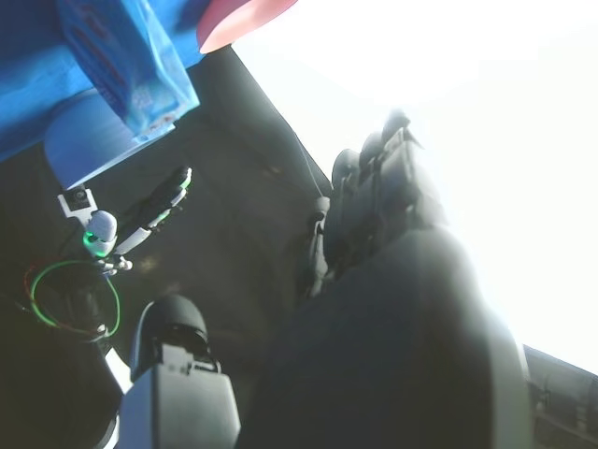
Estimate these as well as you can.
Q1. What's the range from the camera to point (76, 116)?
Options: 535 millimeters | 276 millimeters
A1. 276 millimeters

